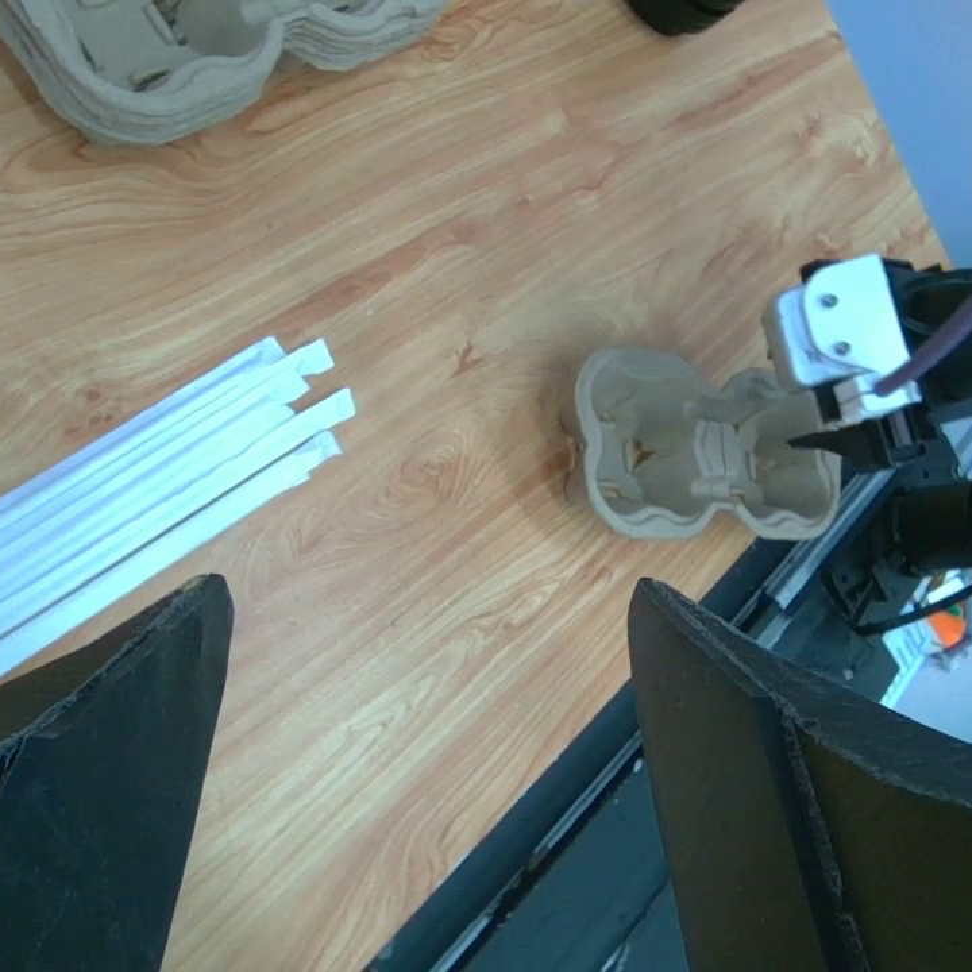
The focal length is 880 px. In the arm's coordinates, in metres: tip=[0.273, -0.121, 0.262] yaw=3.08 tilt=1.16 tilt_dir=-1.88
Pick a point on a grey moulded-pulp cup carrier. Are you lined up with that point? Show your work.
Grey moulded-pulp cup carrier: pixel (147, 69)
Where the gripper would land if it went straight down: (139, 653)
Error right in the image ~ -0.023 m
Error up in the image ~ 0.250 m
Image right, in the arm's axes = (cos(yaw), sin(yaw)) = (cos(3.08), sin(3.08)) = (-0.998, 0.062)
Image up, in the arm's axes = (-sin(yaw), cos(yaw)) = (-0.062, -0.998)
Move = error right * image right + error up * image up = -0.023 * (-0.998, 0.062) + 0.250 * (-0.062, -0.998) = (0.007, -0.251) m
Target = tip + move = (0.273, -0.121) + (0.007, -0.251) = (0.280, -0.372) m
Length of the move = sqrt(0.007**2 + (-0.251)**2) = 0.251 m
Lined up (within 0.02 m)? 0.251 >= 0.02, so no
